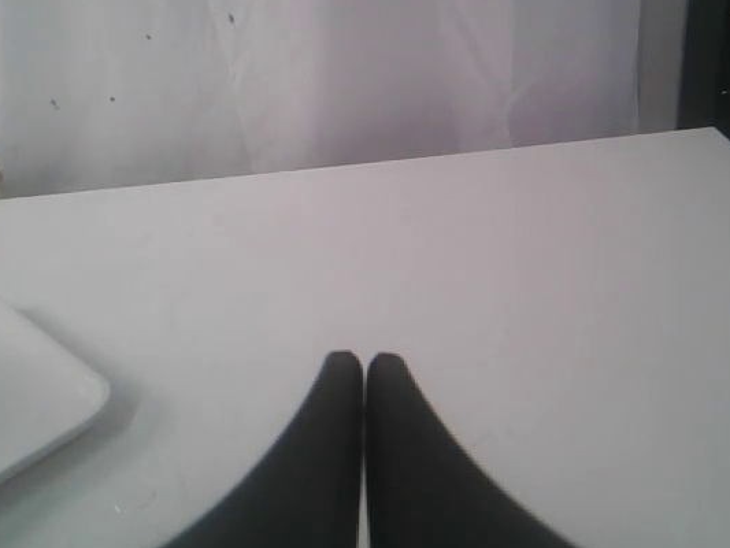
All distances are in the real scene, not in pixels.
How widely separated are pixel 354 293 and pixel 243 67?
1.046 ft

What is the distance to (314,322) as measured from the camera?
19.09 inches

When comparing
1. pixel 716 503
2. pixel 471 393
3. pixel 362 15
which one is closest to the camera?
pixel 716 503

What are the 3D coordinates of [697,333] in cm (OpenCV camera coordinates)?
(20.2, 3.6, 41.9)

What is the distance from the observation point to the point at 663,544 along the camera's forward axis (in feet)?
0.990

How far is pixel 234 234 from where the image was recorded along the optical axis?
63.0cm

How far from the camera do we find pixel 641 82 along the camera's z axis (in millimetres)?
698

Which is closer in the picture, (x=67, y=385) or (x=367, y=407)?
(x=367, y=407)

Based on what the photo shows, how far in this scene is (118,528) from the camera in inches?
13.78

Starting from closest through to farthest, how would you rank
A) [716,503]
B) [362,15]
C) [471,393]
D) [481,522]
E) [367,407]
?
[481,522] < [367,407] < [716,503] < [471,393] < [362,15]

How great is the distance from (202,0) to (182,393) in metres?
0.421

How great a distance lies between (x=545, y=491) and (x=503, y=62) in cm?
47.8

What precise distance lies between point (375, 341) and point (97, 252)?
1.060ft

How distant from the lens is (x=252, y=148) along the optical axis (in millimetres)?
741

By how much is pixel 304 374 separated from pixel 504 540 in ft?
1.230

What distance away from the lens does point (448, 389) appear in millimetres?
405

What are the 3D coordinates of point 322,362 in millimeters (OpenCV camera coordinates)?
(-28, 58, 445)

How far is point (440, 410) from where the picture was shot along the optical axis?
1.283ft

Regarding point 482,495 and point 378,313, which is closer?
point 482,495

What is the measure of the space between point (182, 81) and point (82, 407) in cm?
39.7

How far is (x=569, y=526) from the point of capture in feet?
1.036

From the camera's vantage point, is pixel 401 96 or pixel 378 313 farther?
pixel 401 96

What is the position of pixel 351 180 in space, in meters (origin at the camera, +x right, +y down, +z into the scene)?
(-0.014, -0.099, 0.707)
